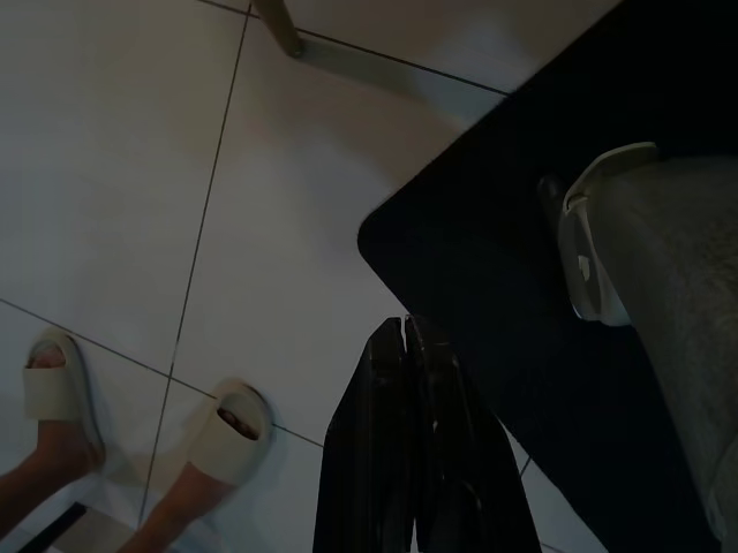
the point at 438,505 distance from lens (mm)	66
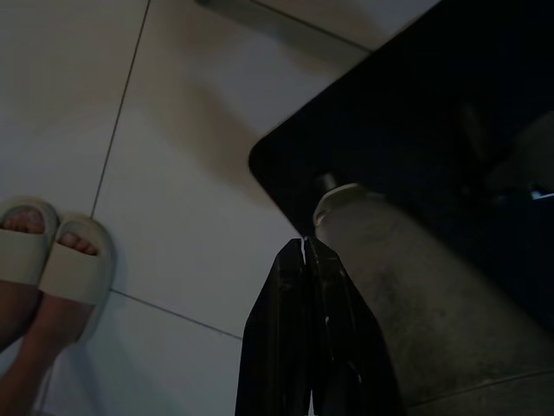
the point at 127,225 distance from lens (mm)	572
